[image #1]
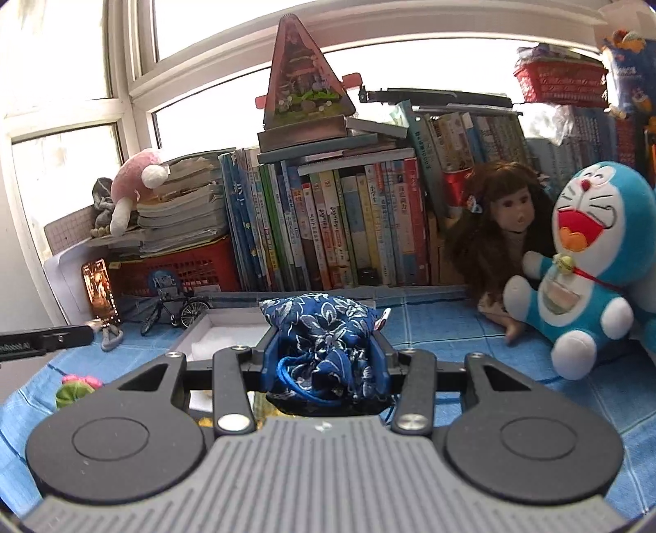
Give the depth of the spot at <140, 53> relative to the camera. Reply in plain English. 64.0 cm, roughly.
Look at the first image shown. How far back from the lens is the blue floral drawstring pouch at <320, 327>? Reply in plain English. The camera is 12.4 cm from the blue floral drawstring pouch at <320, 327>.
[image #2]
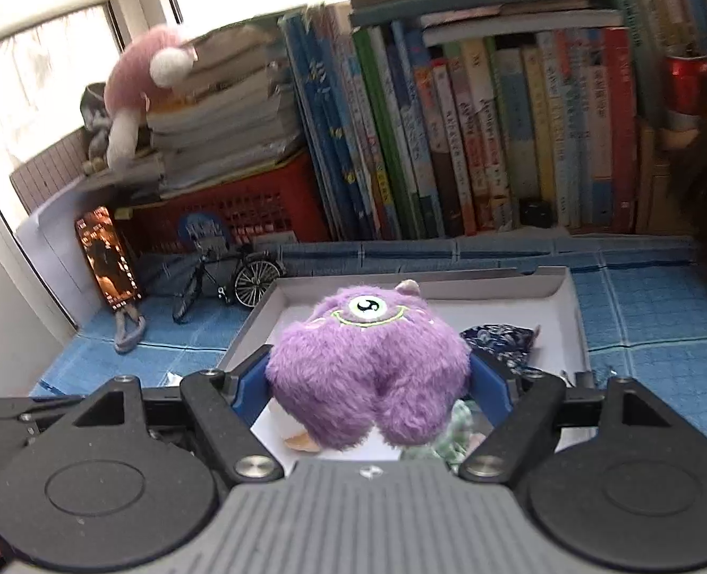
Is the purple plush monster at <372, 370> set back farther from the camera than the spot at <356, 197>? no
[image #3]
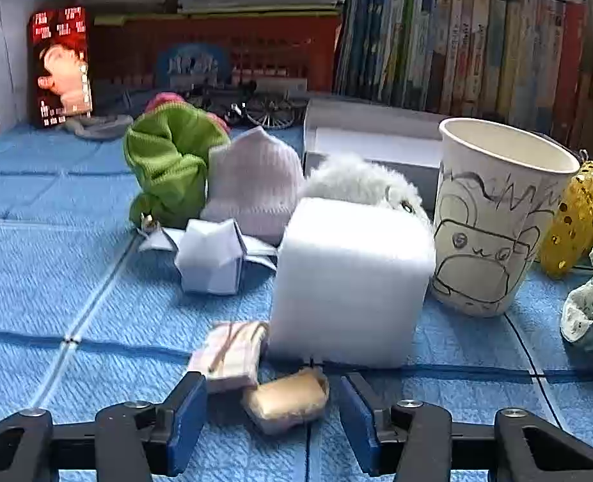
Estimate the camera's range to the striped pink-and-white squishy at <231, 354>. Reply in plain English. I'd estimate 18.0 cm.
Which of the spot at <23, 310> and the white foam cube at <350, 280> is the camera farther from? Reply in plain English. The spot at <23, 310>.
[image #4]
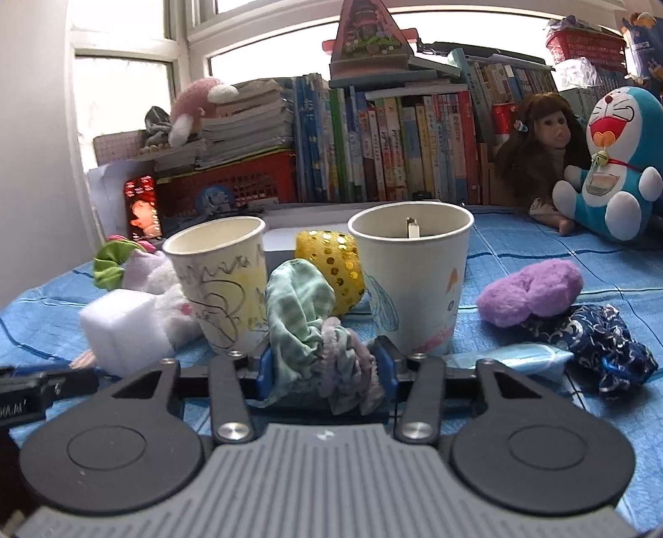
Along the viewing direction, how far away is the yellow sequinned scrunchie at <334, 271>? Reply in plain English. Maybe 24.2 cm.
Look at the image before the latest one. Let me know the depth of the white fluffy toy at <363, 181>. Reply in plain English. The depth is 25.9 cm.
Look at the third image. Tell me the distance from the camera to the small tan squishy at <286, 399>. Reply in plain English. Around 16.8 cm.
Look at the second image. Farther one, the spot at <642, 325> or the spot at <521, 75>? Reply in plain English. The spot at <521, 75>, it's more distant.
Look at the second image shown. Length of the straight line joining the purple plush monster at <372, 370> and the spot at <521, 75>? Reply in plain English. They're about 37.3 cm apart.
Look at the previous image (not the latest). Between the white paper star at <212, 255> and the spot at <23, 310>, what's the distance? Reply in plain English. Around 10.2 cm.
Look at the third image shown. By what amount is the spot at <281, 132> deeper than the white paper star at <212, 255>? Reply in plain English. Just about 29.2 cm.
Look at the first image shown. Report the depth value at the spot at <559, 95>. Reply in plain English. I'd estimate 38.2 cm.
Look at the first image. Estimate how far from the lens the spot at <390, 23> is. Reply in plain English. The camera is 50.3 cm from the spot at <390, 23>.
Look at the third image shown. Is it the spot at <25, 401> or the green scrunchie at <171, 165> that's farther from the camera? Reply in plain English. the green scrunchie at <171, 165>
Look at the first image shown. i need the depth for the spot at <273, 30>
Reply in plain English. Estimated at 54.1 cm.
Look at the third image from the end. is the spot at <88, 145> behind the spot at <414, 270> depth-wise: yes
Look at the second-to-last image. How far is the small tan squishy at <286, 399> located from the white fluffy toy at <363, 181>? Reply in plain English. roughly 13.4 cm
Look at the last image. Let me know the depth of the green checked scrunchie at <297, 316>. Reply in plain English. Looks like 14.2 cm.
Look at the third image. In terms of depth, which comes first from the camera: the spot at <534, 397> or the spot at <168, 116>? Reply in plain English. That's the spot at <534, 397>.
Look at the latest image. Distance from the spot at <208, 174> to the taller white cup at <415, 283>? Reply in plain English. My estimate is 58.6 cm.
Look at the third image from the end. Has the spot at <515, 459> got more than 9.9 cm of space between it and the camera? no
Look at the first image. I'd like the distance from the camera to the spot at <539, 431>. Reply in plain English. It's roughly 4.3 cm from the lens.
